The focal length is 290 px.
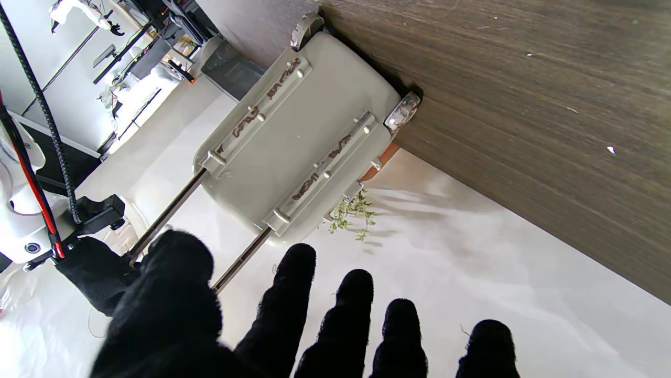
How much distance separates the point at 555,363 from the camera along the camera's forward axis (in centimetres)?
33.0

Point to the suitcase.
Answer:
(299, 142)

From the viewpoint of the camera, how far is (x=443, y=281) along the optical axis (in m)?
0.41

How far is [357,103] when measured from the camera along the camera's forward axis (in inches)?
13.03

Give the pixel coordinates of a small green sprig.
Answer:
(352,212)

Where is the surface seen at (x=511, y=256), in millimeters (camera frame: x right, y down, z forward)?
(255, 73, 389)

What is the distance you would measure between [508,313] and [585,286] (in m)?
0.09

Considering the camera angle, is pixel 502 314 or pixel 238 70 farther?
pixel 238 70

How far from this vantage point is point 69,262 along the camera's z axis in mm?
331

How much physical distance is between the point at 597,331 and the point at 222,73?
1.04 meters

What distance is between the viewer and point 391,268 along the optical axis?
450 mm

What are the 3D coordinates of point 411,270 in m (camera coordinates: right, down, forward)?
(0.131, 0.102, 0.437)

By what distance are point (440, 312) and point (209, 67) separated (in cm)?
99.3

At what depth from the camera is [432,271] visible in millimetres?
425

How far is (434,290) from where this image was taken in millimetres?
413

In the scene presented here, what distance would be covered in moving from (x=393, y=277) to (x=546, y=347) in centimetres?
19.9

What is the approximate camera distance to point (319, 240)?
52.4 cm

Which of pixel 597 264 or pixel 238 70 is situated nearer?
pixel 597 264

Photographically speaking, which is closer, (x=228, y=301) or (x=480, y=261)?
(x=480, y=261)
